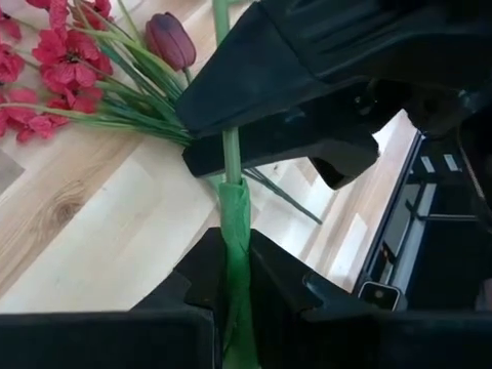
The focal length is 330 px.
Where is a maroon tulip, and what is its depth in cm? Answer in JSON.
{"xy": [169, 41], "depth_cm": 25.5}
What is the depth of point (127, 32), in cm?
26.0
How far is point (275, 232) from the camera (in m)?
0.343
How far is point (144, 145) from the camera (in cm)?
26.4
